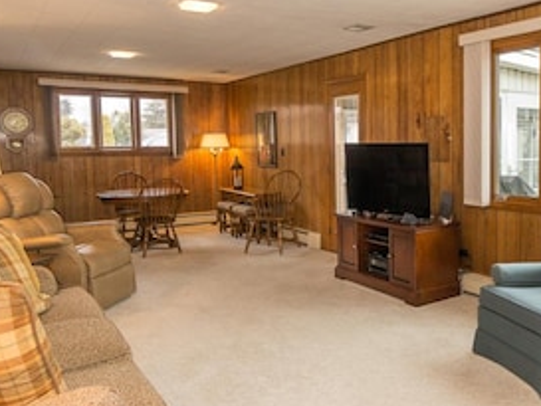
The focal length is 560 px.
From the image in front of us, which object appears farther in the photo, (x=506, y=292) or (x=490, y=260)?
(x=490, y=260)

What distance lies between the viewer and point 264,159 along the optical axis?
29.4ft

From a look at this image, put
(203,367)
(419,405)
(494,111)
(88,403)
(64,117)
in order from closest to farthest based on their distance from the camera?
(88,403) < (419,405) < (203,367) < (494,111) < (64,117)

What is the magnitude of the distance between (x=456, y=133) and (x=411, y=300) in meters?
1.57

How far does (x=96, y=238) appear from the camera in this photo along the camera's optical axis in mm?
5604

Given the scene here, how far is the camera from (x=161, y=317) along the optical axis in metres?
4.88

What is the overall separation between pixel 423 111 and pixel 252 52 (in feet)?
8.13

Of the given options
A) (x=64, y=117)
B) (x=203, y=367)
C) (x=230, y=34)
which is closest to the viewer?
(x=203, y=367)

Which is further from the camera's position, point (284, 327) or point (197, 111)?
point (197, 111)

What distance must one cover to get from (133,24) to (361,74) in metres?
2.35

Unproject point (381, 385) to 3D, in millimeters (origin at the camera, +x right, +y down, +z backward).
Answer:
(647, 1043, -3213)

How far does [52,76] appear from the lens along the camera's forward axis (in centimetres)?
955

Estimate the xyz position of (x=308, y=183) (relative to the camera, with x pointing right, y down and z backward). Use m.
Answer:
(0.56, -0.27, -7.72)

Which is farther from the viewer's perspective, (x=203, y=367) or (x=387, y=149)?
(x=387, y=149)

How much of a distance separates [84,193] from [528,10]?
7.50 metres

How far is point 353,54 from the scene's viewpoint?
21.2 feet

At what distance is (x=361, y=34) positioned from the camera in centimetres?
556

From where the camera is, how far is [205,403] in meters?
3.25

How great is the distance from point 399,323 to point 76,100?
7.11 metres

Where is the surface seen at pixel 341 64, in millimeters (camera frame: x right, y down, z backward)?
(879, -1668, -6723)

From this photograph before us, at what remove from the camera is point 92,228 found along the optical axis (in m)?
5.81

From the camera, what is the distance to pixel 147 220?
7.80 metres

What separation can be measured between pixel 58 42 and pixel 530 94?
5087 millimetres
